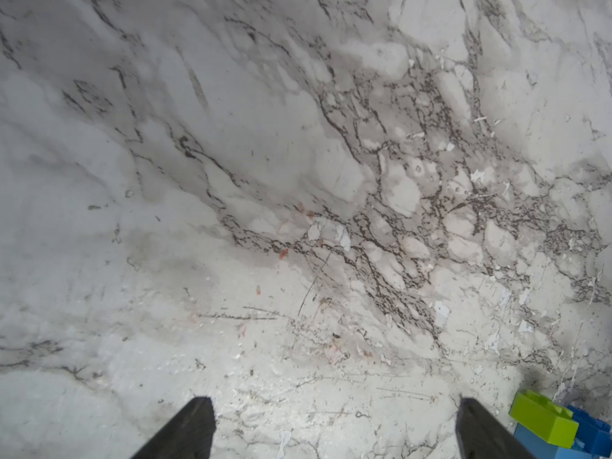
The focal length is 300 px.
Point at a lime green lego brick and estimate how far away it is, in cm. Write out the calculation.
Pixel: (536, 412)
Opposite edges: (535, 435), (554, 403)
Span in the image = √((554 − 535)² + (435 − 403)²) = 37 px
Real span ≈ 2.7 cm
Distance from the camera = focal length × real span / span in the image = 300 × 2.7 / 37 = 21.9 cm
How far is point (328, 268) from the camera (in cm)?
16.9
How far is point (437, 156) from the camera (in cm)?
18.9
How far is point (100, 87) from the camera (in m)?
0.121
